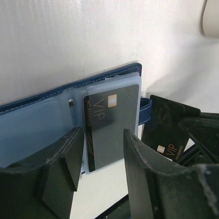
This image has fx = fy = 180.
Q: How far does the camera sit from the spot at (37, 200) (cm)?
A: 6 cm
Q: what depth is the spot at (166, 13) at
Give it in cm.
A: 17 cm
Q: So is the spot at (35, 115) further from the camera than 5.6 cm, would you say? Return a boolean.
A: True
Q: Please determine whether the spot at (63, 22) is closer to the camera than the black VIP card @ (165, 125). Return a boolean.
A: True
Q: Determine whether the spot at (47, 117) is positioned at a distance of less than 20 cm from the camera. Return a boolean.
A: True
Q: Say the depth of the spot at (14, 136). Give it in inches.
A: 5 in
